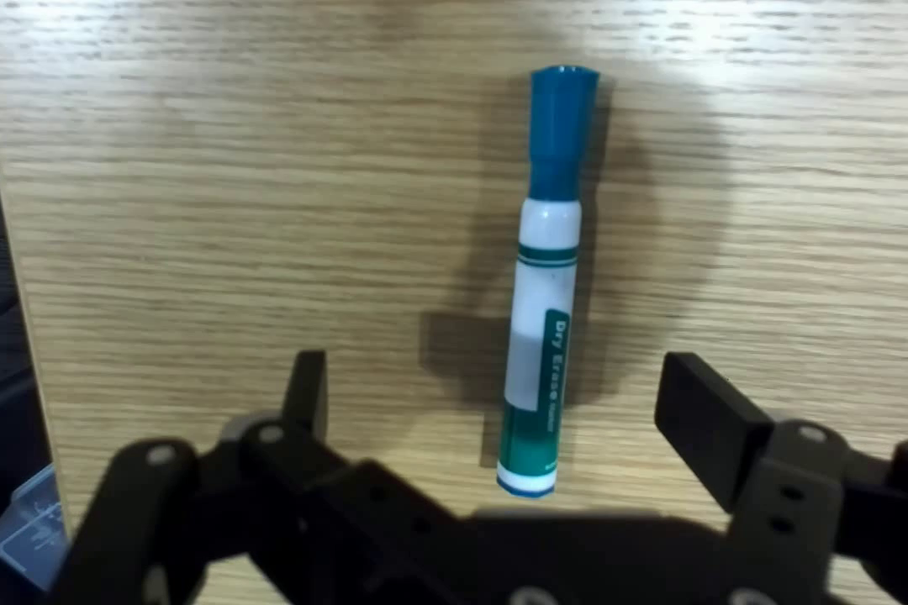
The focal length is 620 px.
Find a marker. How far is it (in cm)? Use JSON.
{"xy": [562, 85], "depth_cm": 16.2}
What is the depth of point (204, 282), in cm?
20.9
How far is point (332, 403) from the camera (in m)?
0.22
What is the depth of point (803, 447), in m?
0.11
